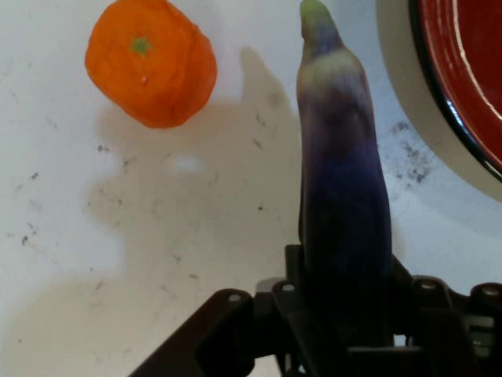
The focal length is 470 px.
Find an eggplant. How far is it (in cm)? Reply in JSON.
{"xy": [341, 188], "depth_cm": 15.2}
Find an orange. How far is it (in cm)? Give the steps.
Location: (151, 63)
Edges: (100, 17), (205, 104)
Apparent span = √((205 − 100)² + (104 − 17)²) = 136 px
Physical span ≈ 6.8 cm
Distance = focal length × physical span ÷ apparent span = 470 × 6.8 ÷ 136 = 23.5 cm
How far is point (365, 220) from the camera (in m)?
0.151
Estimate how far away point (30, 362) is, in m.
0.276
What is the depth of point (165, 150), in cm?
27.0
